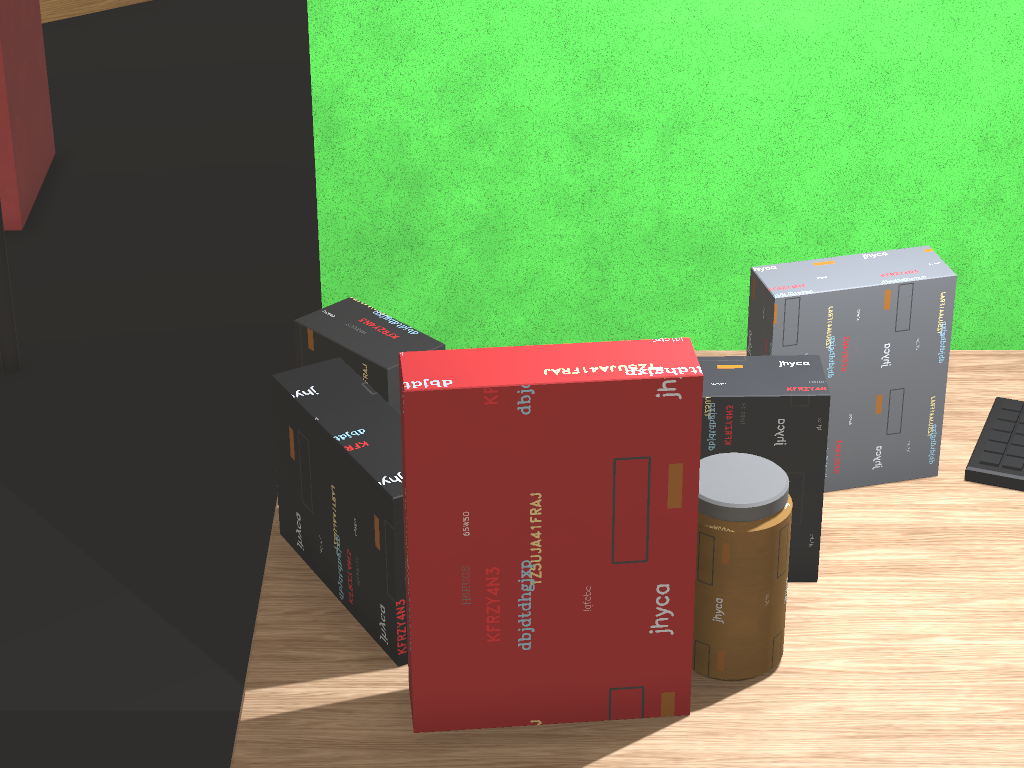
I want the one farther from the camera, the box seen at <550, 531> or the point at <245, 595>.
The point at <245, 595>
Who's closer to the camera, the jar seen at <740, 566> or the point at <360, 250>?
The jar seen at <740, 566>
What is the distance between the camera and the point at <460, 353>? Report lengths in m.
1.60 m
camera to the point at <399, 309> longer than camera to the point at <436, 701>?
Yes
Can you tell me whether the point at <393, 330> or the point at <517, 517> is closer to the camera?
The point at <517, 517>
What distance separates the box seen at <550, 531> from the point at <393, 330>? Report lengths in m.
0.49 m
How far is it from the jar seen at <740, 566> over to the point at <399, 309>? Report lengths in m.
0.90 m
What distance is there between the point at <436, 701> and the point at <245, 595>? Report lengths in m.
1.48 m
